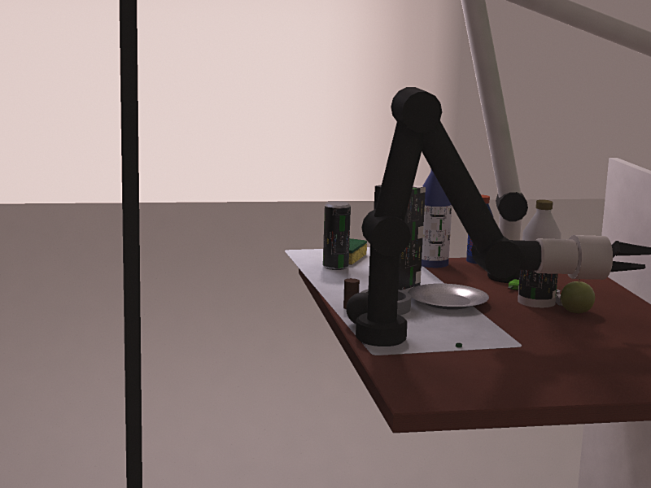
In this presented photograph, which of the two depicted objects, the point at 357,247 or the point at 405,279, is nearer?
the point at 405,279

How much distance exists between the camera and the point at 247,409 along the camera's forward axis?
136.46 inches

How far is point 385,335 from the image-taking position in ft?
5.775

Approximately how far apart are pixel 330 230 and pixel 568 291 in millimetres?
499

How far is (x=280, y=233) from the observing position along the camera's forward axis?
19.071 ft

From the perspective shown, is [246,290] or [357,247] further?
[246,290]

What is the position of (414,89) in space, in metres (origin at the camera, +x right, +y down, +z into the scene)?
(0.139, -0.241, 1.706)

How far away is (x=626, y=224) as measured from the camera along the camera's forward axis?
2.286 m

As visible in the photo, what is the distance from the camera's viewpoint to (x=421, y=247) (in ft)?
6.906

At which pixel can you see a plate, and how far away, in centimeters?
(448, 295), 204.8 centimeters

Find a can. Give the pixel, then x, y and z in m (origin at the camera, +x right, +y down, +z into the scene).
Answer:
(336, 235), at (0.022, -0.017, 2.193)

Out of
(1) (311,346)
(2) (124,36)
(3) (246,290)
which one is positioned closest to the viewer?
(2) (124,36)

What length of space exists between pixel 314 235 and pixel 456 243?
29.58 inches

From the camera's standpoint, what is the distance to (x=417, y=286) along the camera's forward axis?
2063mm

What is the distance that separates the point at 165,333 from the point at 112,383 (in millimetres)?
544

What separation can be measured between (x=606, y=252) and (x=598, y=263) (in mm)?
23

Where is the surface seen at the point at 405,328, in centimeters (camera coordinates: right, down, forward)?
(13.1, 13.9, 178.4)

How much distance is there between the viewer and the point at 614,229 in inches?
92.23

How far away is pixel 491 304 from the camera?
2.016 m
